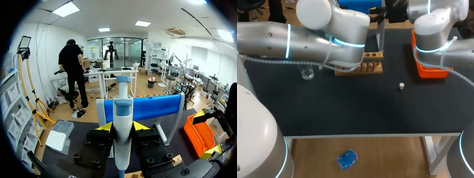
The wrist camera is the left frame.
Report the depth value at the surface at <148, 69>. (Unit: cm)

444.7 cm

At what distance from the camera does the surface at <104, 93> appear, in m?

2.022 m

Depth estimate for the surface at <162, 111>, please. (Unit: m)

0.223 m

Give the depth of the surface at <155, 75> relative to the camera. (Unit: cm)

403.9 cm

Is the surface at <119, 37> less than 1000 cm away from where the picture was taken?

yes

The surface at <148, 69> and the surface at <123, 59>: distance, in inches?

79.0 in

